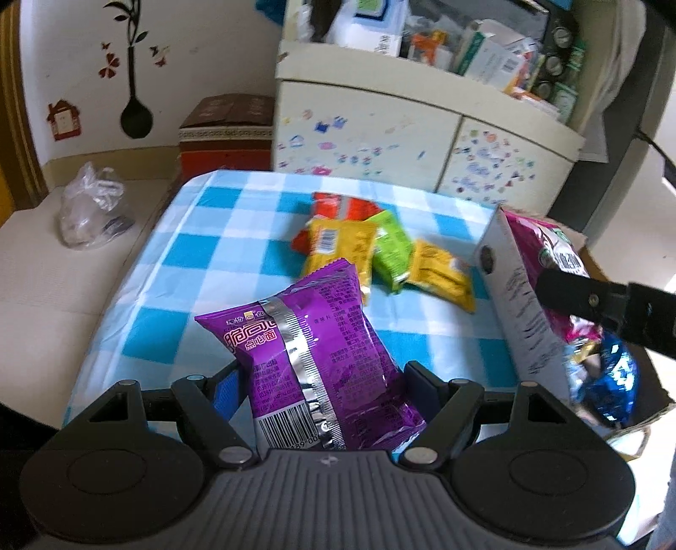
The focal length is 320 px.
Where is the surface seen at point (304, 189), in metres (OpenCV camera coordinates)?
(-0.034, -0.141, 0.431)

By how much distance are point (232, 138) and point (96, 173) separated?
0.378m

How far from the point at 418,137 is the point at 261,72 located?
0.574 m

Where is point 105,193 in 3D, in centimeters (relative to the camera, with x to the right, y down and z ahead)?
(-53.5, -22.9, 58.9)

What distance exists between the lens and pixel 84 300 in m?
0.559

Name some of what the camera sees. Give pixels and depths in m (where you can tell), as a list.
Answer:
- blue-and-white checked table [203,270]: 0.303 m
- purple snack bag [320,346]: 0.131 m
- box wall [515,296]: 0.282 m
- red-brown carton [228,126]: 0.553 m
- clear plastic bag [91,207]

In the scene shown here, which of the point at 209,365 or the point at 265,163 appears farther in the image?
the point at 265,163

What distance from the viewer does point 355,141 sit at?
16.74 inches

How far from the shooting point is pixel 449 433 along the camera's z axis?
67 millimetres

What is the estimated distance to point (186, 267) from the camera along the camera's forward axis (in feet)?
0.995

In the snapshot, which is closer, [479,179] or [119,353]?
[119,353]

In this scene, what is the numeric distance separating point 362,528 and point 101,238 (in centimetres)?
89.6

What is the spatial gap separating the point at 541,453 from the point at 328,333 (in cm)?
9.7

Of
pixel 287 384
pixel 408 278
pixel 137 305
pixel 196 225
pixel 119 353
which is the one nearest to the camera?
pixel 287 384

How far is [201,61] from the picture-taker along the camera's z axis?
66.3cm

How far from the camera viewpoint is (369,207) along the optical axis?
358mm

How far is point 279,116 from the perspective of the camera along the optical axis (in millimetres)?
393

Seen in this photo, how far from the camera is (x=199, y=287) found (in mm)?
288
